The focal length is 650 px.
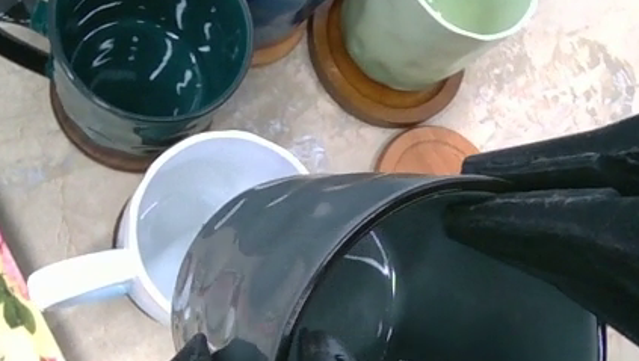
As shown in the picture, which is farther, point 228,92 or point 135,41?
point 135,41

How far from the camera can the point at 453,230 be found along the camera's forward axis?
0.512ft

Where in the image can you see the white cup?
(197, 204)

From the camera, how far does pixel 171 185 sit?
0.28 meters

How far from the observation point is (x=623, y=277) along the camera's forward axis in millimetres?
122

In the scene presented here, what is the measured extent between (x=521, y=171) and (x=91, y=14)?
243 millimetres

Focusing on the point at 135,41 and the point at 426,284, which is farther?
the point at 135,41

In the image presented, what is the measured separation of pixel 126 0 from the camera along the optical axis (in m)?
0.33

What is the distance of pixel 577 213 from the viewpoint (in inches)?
4.73

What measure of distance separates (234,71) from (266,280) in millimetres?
184

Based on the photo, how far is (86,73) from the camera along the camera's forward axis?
33.8cm

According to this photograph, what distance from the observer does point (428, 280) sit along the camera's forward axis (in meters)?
0.19

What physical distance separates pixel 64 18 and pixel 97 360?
0.17 metres

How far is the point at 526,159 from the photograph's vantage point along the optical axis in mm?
139

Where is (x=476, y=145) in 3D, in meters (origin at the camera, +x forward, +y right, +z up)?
(0.453, 0.108, 0.023)

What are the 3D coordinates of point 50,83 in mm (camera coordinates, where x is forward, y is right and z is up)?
(354, -146, 52)

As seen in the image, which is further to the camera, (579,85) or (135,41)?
(579,85)

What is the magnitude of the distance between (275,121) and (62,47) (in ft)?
0.45
